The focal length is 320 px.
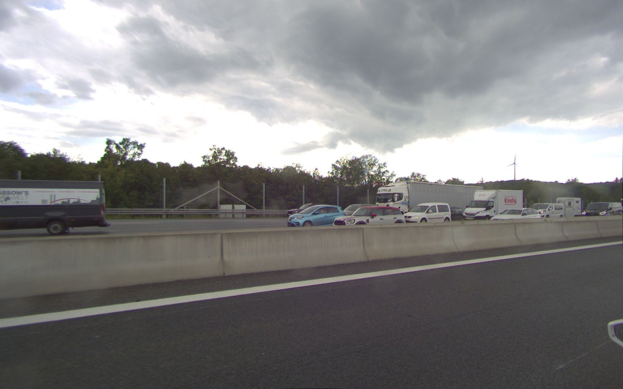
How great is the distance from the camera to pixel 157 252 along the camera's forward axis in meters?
5.64

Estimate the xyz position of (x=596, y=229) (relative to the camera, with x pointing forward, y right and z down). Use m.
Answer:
(15.03, 13.31, 1.49)

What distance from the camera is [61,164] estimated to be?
56.4 m

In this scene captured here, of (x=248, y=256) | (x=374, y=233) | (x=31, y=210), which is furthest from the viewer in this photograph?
(x=31, y=210)

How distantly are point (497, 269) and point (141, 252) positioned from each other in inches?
276

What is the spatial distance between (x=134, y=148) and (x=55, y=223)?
5608 cm

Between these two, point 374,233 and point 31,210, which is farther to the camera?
point 31,210

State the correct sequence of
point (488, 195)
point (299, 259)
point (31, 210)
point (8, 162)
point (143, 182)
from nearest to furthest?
point (299, 259), point (31, 210), point (488, 195), point (8, 162), point (143, 182)

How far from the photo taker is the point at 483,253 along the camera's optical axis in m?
8.67

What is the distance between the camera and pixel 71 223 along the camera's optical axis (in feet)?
53.0

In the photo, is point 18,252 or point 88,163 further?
point 88,163

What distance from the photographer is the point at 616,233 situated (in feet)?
48.2

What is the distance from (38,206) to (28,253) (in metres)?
13.9

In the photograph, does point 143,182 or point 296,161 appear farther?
point 296,161

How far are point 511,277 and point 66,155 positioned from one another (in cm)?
7335

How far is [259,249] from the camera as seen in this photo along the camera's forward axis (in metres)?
6.55

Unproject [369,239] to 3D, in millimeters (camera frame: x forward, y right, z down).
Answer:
(8104, 1404, 1037)

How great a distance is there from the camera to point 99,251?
520cm

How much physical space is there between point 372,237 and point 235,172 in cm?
6470

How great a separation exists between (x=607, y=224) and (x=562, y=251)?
941 cm

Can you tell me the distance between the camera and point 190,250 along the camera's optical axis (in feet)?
19.4

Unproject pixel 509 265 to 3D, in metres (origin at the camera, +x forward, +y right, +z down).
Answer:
(7.15, 4.39, 1.48)

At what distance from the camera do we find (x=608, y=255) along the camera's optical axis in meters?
8.72
